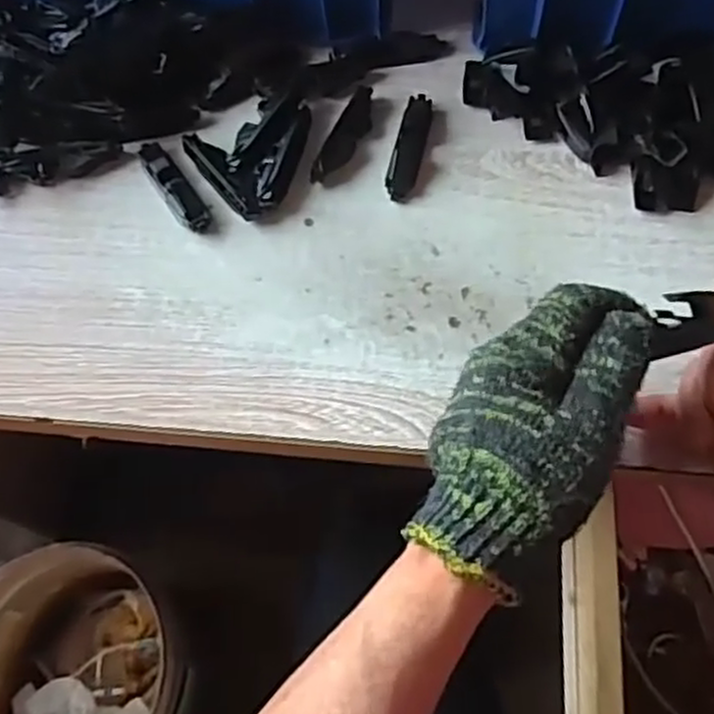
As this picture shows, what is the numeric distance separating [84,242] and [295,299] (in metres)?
0.144

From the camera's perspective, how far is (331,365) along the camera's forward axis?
433mm

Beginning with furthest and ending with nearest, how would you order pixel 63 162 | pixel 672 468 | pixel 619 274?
pixel 63 162
pixel 619 274
pixel 672 468

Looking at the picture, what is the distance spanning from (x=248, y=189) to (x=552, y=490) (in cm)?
26.8

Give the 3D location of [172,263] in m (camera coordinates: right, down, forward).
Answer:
(-0.116, -0.060, 0.466)

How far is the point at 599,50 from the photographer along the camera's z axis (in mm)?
465

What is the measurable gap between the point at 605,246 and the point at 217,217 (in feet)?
0.800

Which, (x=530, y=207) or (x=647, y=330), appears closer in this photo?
(x=647, y=330)

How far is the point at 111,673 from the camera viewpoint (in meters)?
0.996

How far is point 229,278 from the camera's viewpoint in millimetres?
458

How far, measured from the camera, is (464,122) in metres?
0.490

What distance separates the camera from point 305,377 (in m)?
0.431

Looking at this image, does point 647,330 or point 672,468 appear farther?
point 672,468

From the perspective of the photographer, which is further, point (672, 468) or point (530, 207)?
point (530, 207)

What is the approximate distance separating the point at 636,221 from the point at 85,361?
34.2cm

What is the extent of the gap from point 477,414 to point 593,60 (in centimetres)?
26.9

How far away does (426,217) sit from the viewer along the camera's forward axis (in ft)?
1.533

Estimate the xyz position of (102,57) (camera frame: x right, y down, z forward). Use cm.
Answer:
(-16.8, -19.8, 47.2)

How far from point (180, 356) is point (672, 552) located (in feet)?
1.124

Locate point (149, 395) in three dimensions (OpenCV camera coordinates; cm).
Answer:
(-11.8, 2.0, 43.4)

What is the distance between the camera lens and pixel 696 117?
17.73 inches

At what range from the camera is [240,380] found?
433 millimetres

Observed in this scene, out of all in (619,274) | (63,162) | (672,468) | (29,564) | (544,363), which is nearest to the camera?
(544,363)
